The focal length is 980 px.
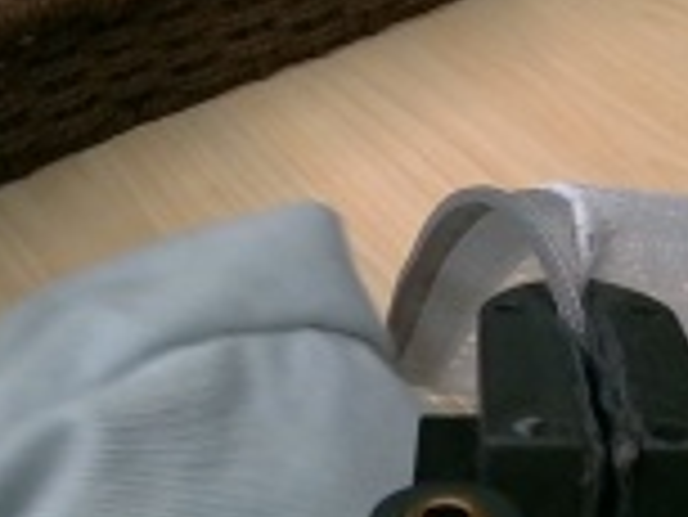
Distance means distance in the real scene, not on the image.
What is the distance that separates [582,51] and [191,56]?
0.16 meters

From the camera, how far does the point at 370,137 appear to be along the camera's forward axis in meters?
0.37

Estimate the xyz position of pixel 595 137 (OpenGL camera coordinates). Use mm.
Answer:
(95, 45, -358)

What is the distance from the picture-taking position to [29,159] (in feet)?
1.23

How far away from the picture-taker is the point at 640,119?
364 mm

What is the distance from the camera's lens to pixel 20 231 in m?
0.36

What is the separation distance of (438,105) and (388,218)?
0.214 feet

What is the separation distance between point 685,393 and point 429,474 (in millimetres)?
23

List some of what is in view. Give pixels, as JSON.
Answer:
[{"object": "blue garment", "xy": [78, 474]}]

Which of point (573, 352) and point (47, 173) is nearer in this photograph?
point (573, 352)

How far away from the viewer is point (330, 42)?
0.41 m

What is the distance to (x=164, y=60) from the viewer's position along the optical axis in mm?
381

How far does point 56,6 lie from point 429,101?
0.14m

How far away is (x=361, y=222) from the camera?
0.34m

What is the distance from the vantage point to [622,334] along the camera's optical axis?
0.297 ft

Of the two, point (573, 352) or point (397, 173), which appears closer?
point (573, 352)

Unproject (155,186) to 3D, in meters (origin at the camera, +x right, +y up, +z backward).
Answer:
(-0.067, 0.026, -0.367)
